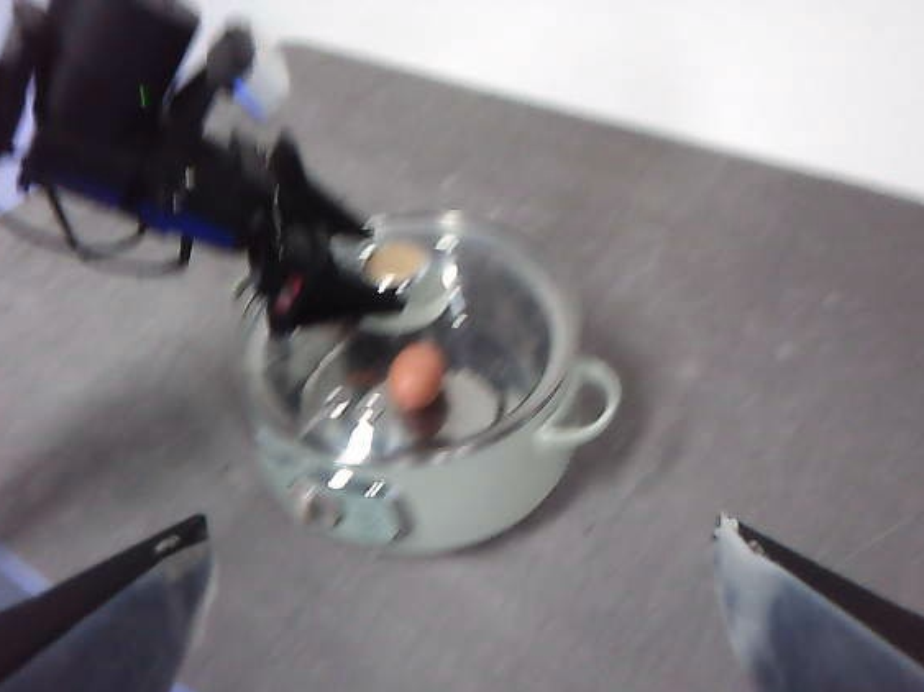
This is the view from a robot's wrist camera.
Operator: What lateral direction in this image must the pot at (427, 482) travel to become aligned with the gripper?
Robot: Right
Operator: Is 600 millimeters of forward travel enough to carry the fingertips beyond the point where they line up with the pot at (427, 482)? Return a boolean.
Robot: True
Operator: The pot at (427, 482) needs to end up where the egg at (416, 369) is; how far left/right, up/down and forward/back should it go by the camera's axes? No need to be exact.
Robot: Left: 13 millimeters; up: 73 millimeters; forward: 94 millimeters
